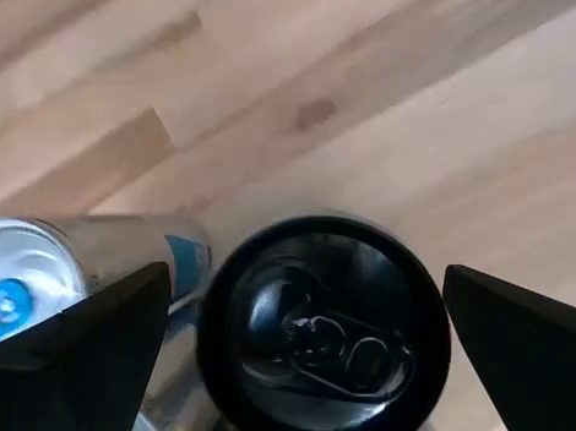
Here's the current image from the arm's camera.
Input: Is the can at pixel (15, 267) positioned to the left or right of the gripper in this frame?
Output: Easy: left.
